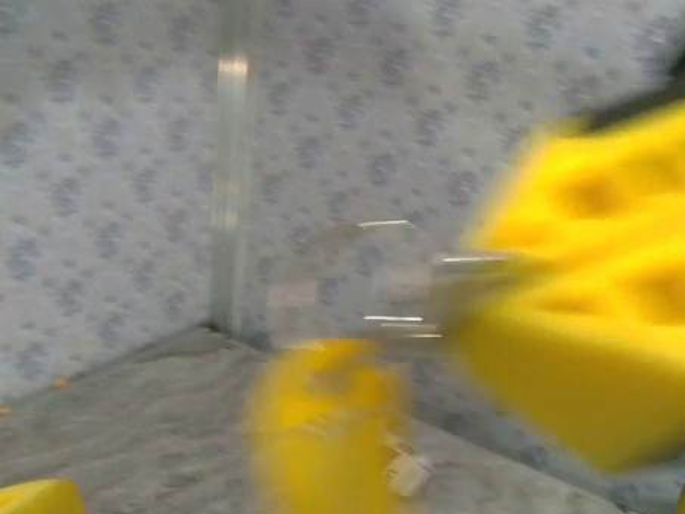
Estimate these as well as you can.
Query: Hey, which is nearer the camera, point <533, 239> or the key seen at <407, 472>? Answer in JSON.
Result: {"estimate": "point <533, 239>"}
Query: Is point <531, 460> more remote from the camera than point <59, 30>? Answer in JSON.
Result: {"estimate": true}
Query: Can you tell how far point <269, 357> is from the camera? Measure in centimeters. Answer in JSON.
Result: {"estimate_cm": 86.8}
